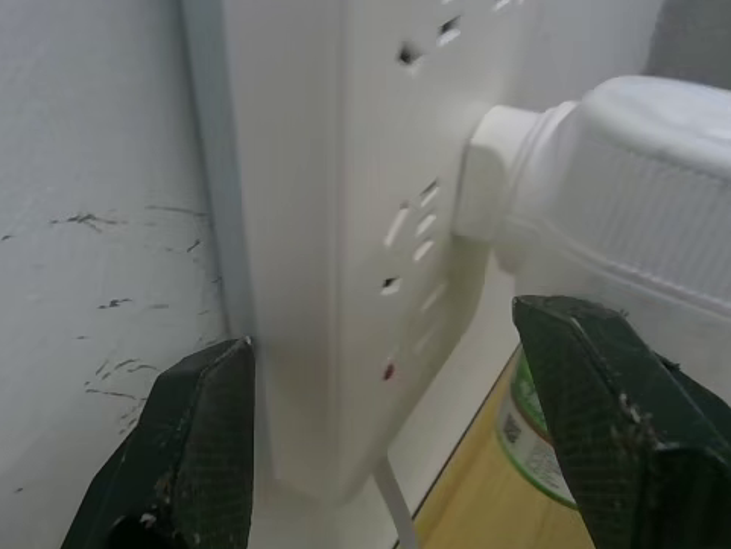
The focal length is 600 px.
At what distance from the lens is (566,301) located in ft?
0.29

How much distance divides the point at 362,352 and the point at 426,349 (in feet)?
0.11

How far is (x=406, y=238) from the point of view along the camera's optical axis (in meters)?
0.11

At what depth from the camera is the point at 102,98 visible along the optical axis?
0.255 ft

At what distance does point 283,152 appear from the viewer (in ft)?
0.28

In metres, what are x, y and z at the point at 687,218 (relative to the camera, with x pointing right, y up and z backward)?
(0.048, 0.008, -0.091)

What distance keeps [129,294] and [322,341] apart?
3.2cm

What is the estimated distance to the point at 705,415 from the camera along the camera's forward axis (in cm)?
6.6

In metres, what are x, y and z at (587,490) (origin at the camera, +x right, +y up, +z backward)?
(0.029, -0.028, -0.077)

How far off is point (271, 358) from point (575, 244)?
5.7 centimetres

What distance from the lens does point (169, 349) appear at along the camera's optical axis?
0.10 meters

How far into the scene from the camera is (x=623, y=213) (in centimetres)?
9.8

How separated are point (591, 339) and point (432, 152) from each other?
0.04 m

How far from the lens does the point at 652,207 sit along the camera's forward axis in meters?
0.09

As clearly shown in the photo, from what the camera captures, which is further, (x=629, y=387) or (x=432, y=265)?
(x=432, y=265)

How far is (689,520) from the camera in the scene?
0.211ft

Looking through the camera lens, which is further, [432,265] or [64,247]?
[432,265]

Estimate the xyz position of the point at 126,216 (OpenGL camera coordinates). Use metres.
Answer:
(-0.035, 0.008, -0.086)

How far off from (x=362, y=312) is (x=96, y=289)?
43 mm

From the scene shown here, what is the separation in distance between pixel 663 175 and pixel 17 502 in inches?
4.35
